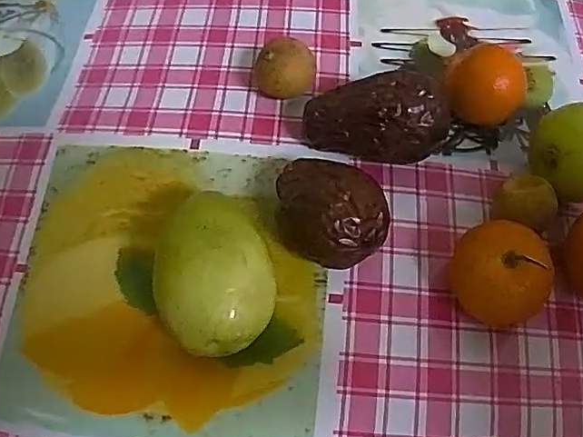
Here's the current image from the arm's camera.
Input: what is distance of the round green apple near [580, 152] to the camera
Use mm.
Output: about 170 millimeters
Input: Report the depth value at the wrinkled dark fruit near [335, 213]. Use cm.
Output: about 17.3 centimeters
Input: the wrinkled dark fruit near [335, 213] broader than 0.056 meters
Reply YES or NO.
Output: NO
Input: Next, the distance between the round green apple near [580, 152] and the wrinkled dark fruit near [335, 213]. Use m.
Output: about 0.099 meters
